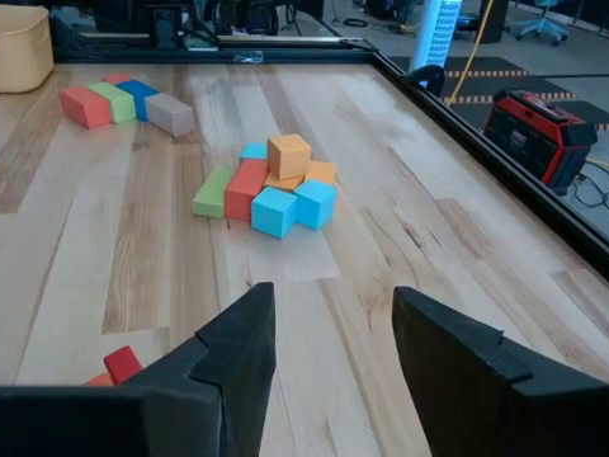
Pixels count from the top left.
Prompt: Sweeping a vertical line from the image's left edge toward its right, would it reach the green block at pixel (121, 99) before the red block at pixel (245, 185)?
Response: yes

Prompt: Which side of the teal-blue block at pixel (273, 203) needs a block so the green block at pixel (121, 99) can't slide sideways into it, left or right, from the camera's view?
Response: left

